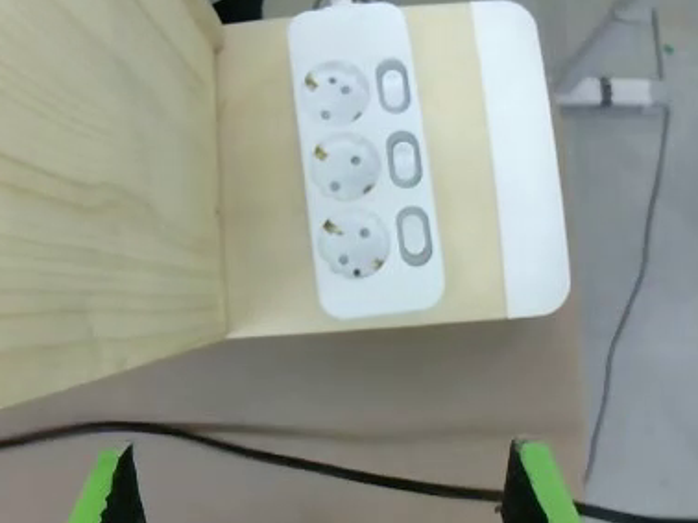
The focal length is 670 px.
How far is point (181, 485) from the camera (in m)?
0.45
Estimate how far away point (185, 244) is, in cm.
32.2
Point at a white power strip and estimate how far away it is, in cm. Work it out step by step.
Position in the image: (362, 161)
Edge pixels: (303, 166), (426, 152)
Apparent span = √((426 - 303)² + (166 - 152)²) = 124 px
Actual span ≈ 6.8 cm
Depth = focal length × actual span / apparent span = 670 × 6.8 / 124 = 36.7 cm
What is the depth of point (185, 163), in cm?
32.5
